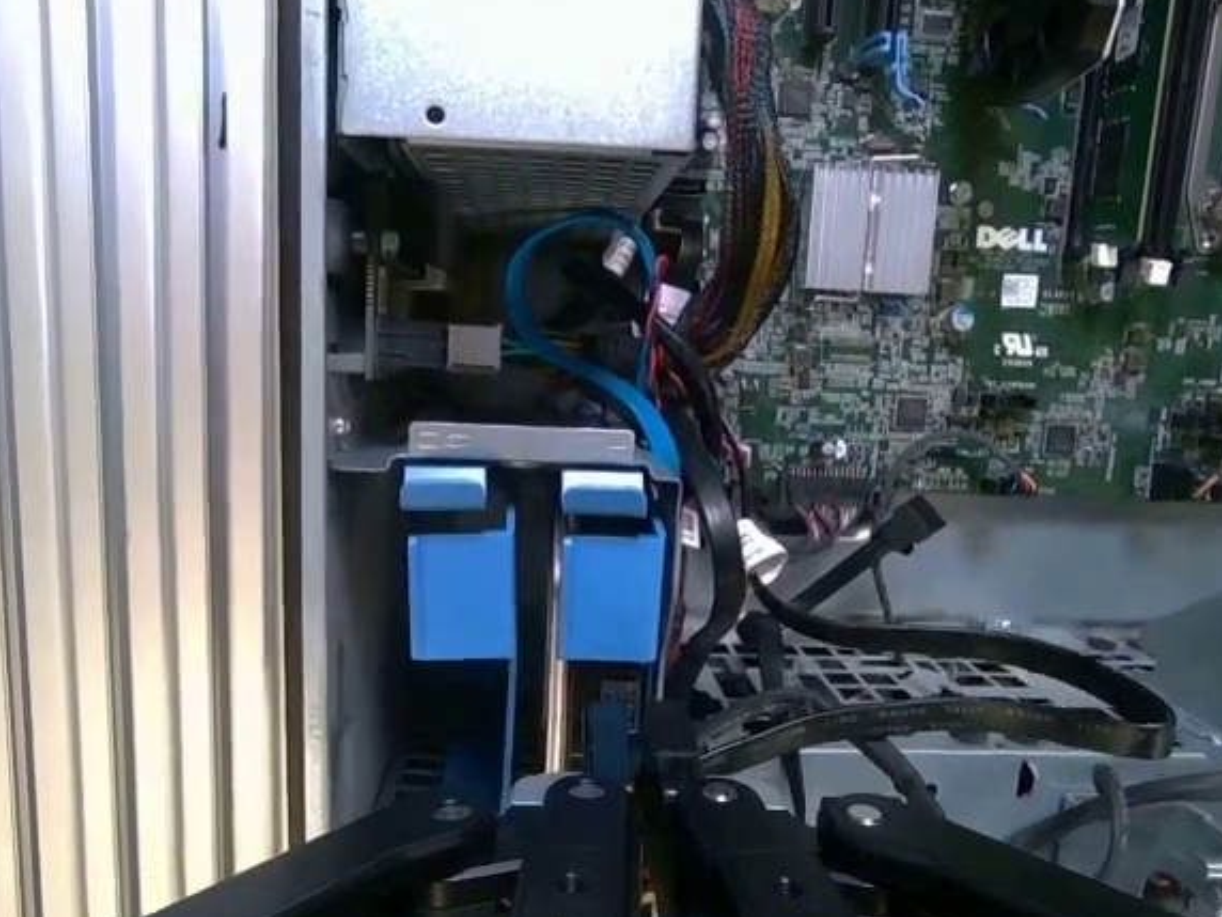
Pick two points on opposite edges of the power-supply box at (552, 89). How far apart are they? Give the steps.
Actual size ~ 6.2 cm
Edges: (338, 89), (699, 89)
Size in pixels = 699 - 338 = 361 px
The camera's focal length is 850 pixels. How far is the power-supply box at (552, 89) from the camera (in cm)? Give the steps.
Depth = focal length * actual size / size in pixels = 850 * 6.2 / 361 = 14.6 cm
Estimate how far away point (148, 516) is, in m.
0.317
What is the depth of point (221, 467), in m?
0.315
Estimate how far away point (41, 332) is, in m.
0.305
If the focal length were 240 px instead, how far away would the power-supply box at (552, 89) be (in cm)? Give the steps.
Depth = focal length * actual size / size in pixels = 240 * 6.2 / 361 = 4.1 cm
